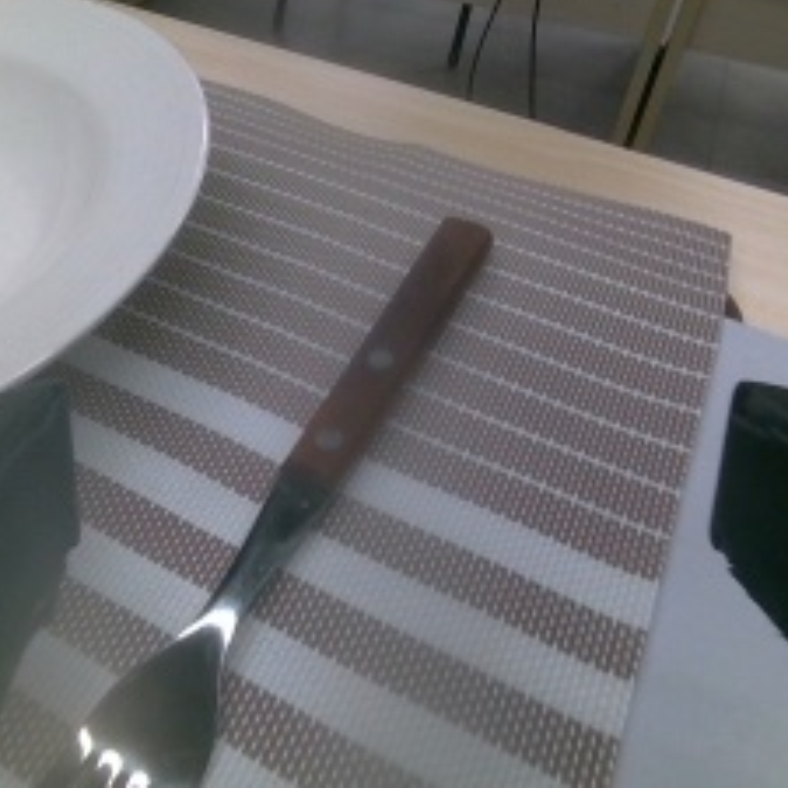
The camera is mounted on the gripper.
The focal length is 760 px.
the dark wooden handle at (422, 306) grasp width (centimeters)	1.4
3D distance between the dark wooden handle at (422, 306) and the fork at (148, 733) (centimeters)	11.7
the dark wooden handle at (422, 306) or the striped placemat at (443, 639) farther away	dark wooden handle
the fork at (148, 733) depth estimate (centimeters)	13.8
